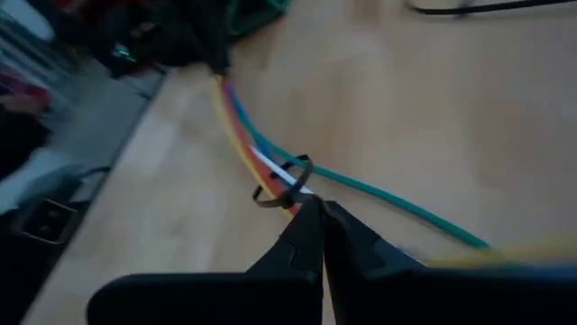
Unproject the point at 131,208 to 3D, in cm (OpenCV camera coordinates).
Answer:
(-17.5, 5.0, 32.2)

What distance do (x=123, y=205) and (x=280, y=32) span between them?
0.281 metres

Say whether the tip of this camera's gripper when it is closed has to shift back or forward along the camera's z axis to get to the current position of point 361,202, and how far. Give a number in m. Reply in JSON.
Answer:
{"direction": "forward", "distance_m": 0.071}

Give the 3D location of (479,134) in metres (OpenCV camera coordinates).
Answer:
(0.108, -0.016, 0.165)

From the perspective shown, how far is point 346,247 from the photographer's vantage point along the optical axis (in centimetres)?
6.9

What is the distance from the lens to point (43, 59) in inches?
165.40

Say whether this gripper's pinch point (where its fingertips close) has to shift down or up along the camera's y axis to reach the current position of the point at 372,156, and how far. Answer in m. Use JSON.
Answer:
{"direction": "up", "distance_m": 0.023}

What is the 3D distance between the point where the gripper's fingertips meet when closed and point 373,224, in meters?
0.075

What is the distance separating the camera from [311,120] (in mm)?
243

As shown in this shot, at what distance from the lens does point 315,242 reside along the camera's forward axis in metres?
0.072

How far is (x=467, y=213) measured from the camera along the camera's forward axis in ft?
0.485

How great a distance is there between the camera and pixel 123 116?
9.607ft

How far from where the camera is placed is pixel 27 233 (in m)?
0.319

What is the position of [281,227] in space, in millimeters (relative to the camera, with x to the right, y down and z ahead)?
(-5, 45, 202)

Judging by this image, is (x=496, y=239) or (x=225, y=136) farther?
(x=225, y=136)

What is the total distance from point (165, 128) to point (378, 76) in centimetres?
29.0

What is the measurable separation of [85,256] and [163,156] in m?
0.136

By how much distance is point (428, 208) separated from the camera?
0.158 metres

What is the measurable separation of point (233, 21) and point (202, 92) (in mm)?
111

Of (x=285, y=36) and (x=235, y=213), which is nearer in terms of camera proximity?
(x=235, y=213)

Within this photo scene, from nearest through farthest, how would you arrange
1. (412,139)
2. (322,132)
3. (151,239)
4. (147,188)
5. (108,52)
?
(412,139) → (322,132) → (151,239) → (147,188) → (108,52)

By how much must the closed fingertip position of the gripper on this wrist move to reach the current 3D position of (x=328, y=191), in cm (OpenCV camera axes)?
(1.5, 0.1, 8.7)

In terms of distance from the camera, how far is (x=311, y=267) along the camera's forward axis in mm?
61

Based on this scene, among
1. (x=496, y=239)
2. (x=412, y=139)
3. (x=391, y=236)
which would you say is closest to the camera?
(x=496, y=239)

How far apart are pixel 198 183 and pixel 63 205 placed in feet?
0.686

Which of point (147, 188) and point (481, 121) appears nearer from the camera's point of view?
point (481, 121)

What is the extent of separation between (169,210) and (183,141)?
94mm
